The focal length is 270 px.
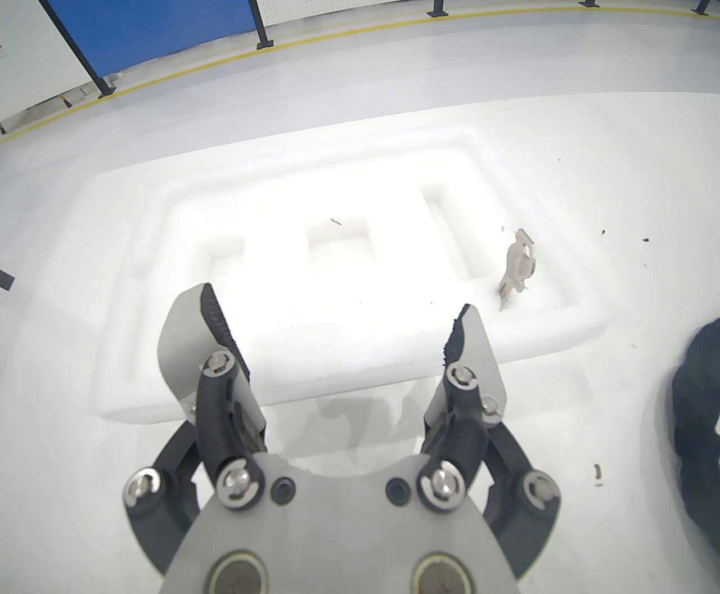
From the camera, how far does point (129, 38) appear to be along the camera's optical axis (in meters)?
1.690

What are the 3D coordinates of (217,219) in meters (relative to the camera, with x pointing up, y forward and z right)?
(0.067, 0.217, -0.104)

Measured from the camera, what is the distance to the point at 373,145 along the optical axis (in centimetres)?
23.4

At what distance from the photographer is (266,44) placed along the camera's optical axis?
1.957 metres

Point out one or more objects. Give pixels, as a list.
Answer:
- foam tray (349, 377)

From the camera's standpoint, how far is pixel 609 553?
4.77 inches

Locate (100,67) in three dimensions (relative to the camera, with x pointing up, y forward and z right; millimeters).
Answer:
(1744, 1773, -1810)

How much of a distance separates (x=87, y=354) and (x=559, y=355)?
1.168 ft

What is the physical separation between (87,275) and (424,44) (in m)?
2.279

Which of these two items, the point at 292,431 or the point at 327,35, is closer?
the point at 292,431

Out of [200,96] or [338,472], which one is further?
[200,96]

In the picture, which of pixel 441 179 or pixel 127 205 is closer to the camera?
pixel 441 179

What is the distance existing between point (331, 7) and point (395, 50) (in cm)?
77.4

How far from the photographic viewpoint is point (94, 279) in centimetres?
24.3

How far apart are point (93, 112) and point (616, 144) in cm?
299.2

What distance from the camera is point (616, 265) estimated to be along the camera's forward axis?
7.87 inches

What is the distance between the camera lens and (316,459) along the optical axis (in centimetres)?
15.9

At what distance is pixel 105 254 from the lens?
26.1 centimetres
